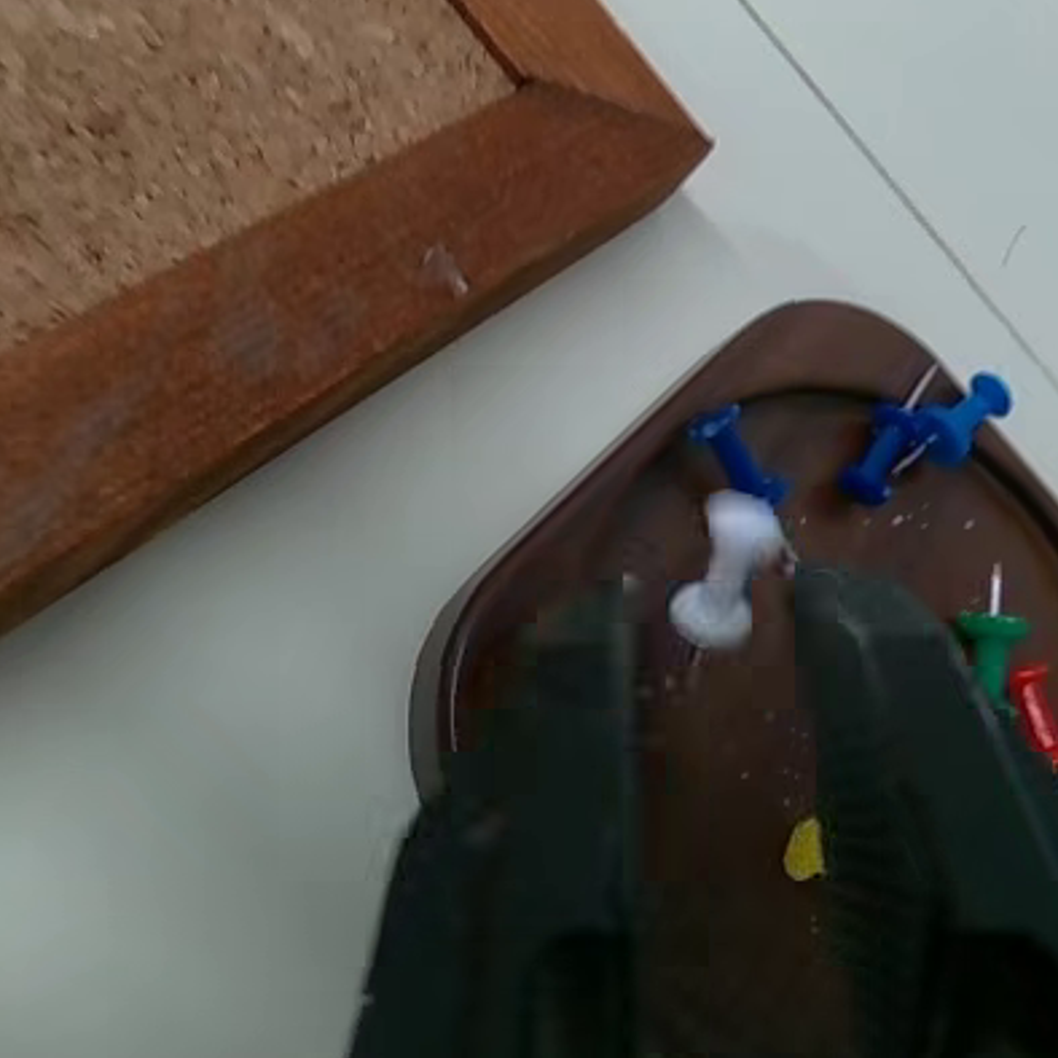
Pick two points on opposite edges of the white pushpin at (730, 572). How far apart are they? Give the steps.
Physical size ≈ 2.1 cm
Edges: (702, 649), (759, 498)
Size in pixels = √((759 - 702)² + (649 - 498)²) = 161 px
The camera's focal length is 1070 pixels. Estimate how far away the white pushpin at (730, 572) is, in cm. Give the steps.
Distance = focal length · physical size / size in pixels = 1070 · 2.1 / 161 = 14.0 cm
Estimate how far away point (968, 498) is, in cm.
15.8
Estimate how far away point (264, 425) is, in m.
0.11
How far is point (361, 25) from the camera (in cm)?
13.0
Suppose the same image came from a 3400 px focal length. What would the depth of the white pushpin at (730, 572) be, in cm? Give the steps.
Distance = focal length · physical size / size in pixels = 3400 · 2.1 / 161 = 44.3 cm
